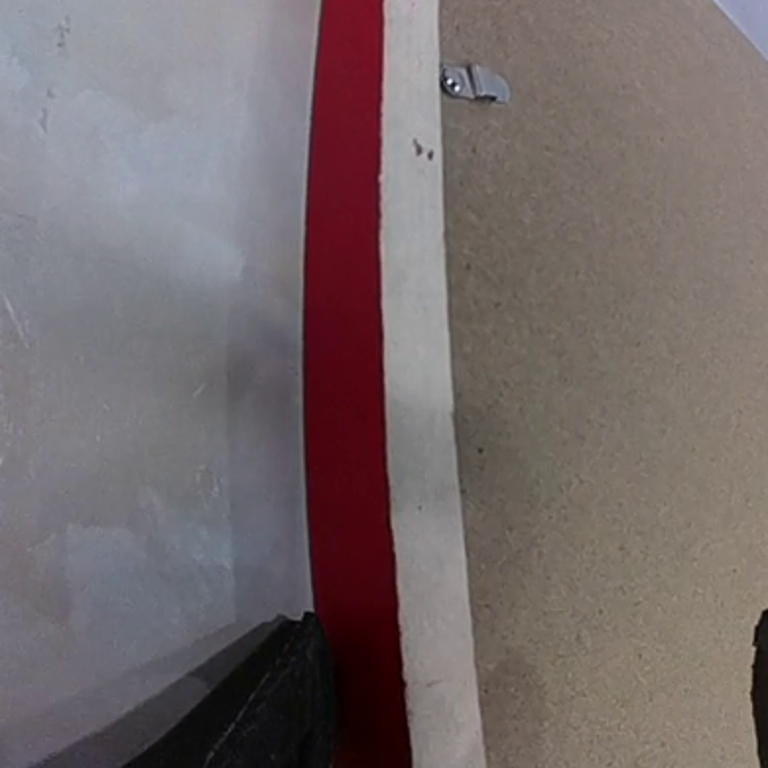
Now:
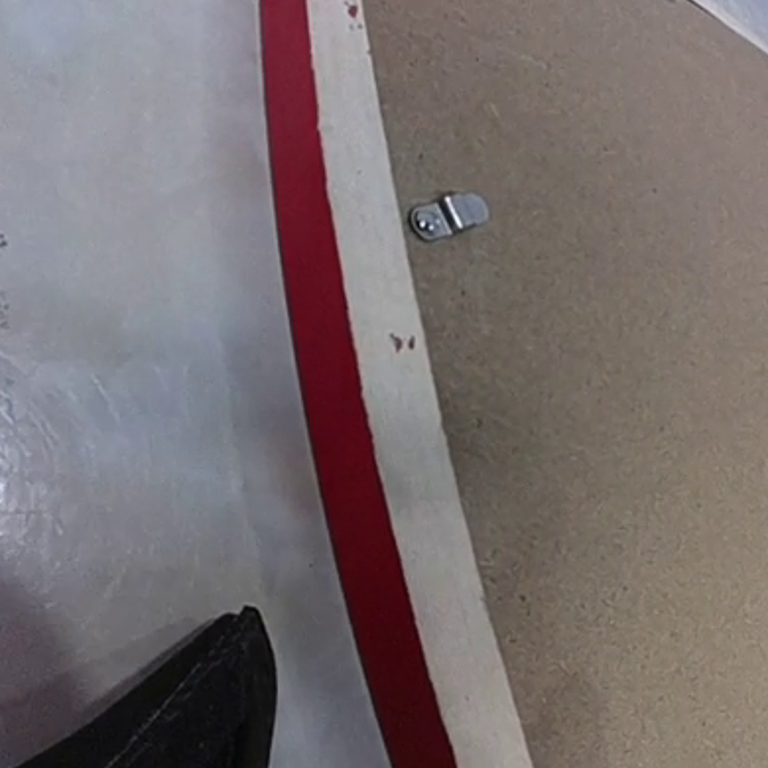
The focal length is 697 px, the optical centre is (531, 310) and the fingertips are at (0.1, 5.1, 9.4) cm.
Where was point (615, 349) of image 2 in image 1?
[605, 255]
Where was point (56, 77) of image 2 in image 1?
out of view
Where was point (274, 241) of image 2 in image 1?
[317, 67]
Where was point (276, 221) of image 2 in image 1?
[318, 45]
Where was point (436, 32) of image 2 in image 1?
out of view
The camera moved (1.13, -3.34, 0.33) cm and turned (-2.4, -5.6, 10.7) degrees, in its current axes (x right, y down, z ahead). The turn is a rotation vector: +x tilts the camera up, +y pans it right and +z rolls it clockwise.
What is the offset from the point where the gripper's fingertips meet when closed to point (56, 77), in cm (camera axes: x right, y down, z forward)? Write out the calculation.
Match in image 1: out of view, so can't triangulate
Depth ≈ 10.4 cm
Right of the camera ≈ -8.9 cm
Down from the camera ≈ -4.3 cm
From the fingertips = (right, down, depth) − fingertips = (-8.9, -4.3, 10.4) − (0.1, 5.1, 9.4) = (-9.0, -9.4, 1.0) cm
Would closing now pinch that exact spot? no
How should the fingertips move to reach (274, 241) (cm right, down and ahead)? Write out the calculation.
Match in image 1: (317, 67)
Lens distortion: large, but it mostly cancels out here
Without the rotation = (317, 67) rotated by (2.4, 5.6, -10.7) degrees = (344, 79)
Parallax in y = 79 − 241 = -162 px
Pixels from centre = 79 − 310 = -231 px
Depth = (focal length × move down − pixels from centre × move ahead) / parallax = (697 × (-3.34) − (-231) × 0.33) / (-162) = (-2327.98 − (-76.23)) / (-162) = -2251.75 / (-162) = 13.9 cm
Right of the camera ≈ -5.4 cm
Down from the camera ≈ -1.5 cm
From the fingertips = (right, down, depth) − fingertips = (-5.4, -1.5, 13.9) − (0.1, 5.1, 9.4) = (-5.5, -6.6, 4.5) cm
Would closing now pinch that exact spot? no
